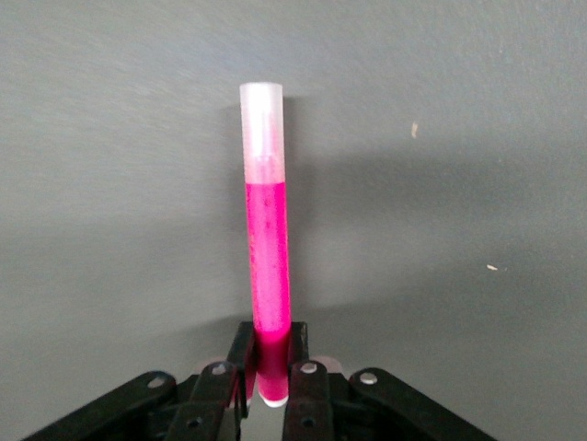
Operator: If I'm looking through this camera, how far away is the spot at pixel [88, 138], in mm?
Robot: 156 millimetres
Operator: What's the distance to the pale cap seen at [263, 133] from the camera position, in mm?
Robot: 123 millimetres
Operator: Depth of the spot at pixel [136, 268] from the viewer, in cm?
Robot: 17.0 centimetres
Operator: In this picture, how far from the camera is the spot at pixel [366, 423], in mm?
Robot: 105 millimetres
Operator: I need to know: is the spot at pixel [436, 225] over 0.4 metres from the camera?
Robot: no
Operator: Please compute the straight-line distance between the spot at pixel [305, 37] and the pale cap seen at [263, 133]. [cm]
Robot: 5.2 centimetres
